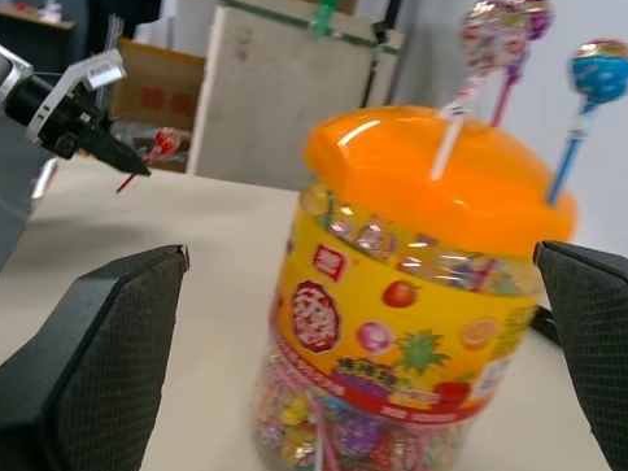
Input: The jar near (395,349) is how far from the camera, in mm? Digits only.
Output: 238
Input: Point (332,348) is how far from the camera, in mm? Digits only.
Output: 252
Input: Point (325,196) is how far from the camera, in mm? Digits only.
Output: 249
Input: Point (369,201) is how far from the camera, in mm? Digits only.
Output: 224
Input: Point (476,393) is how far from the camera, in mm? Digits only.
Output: 257
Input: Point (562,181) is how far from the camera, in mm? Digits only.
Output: 221
